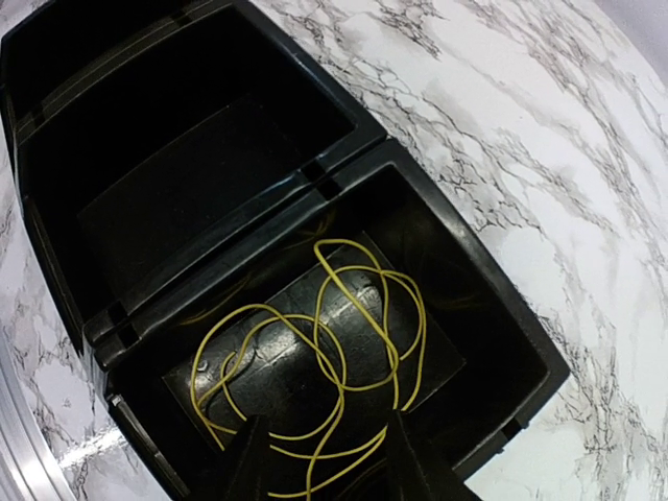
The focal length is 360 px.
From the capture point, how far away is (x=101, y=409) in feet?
0.57

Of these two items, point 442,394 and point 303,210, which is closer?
point 303,210

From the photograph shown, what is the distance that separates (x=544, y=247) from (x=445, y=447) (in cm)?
15.5

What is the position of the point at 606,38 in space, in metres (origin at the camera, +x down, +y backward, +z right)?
(-0.244, -0.278, 0.327)

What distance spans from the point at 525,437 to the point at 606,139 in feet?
0.83

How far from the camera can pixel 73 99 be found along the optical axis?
0.444 ft

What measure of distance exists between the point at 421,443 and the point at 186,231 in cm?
17.2

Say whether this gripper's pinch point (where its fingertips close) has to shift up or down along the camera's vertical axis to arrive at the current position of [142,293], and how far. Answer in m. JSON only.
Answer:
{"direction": "up", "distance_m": 0.036}

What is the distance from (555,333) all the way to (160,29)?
291mm

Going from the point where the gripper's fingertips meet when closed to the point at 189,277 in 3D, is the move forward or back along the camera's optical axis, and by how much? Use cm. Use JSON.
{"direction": "forward", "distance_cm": 2.4}

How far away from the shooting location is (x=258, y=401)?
6.97 inches

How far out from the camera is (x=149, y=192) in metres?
0.20

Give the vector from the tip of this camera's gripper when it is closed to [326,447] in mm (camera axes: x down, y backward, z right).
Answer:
(55, -78, -1)

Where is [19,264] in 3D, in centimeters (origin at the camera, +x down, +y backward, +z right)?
(1.2, -19.1, -21.8)

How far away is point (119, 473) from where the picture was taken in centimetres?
16.3

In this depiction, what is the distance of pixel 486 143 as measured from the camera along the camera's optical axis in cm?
22.6

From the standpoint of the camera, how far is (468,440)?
0.11 meters

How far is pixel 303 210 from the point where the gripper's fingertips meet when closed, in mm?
72

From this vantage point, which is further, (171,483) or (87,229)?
(87,229)

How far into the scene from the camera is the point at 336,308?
19.1 centimetres

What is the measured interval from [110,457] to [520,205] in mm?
309

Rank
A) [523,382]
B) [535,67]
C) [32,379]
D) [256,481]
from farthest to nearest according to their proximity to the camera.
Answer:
[535,67] > [32,379] > [523,382] > [256,481]

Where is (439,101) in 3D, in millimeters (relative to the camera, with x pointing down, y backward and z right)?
(-104, -233, 81)

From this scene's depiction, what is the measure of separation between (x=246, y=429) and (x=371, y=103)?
212mm

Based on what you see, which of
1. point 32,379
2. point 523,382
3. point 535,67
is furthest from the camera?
point 535,67

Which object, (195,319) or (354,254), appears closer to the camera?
(195,319)

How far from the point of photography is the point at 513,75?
0.806ft
